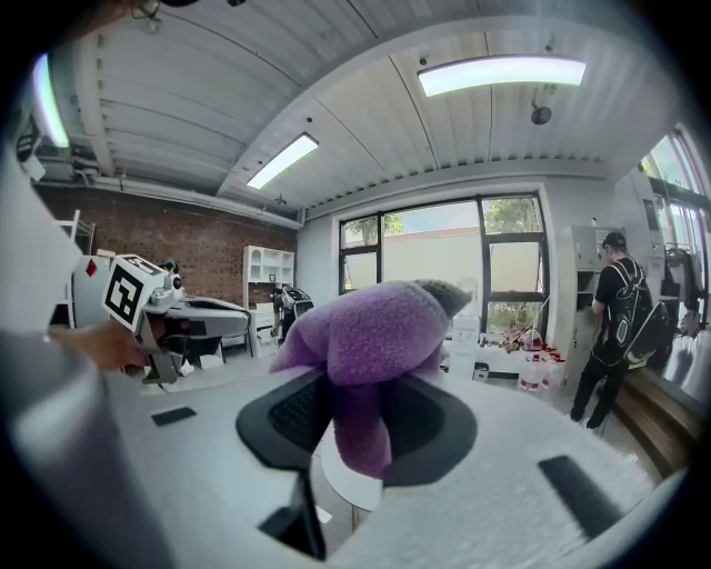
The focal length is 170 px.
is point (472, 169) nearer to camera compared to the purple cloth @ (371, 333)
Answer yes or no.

No.

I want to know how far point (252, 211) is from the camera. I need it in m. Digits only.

2.722

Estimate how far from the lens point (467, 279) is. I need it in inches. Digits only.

71.2

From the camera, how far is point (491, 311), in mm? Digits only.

2032

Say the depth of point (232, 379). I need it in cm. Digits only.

178.7

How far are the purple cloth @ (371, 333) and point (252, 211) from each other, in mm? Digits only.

3543

